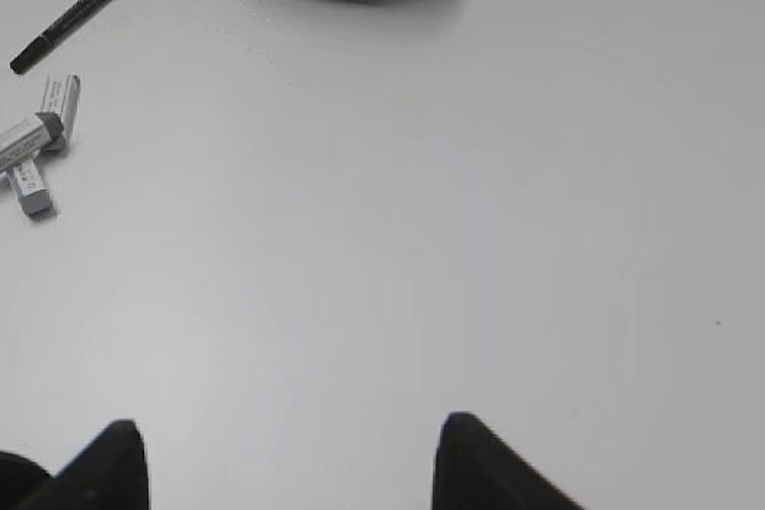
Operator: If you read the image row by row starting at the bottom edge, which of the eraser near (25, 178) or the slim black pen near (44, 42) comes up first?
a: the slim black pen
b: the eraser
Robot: b
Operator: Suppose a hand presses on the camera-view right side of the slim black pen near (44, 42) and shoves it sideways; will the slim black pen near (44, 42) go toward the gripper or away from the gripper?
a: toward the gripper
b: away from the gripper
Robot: b
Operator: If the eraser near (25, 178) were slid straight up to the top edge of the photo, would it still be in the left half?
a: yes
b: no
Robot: a
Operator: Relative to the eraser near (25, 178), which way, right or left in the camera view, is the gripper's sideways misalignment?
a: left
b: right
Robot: b
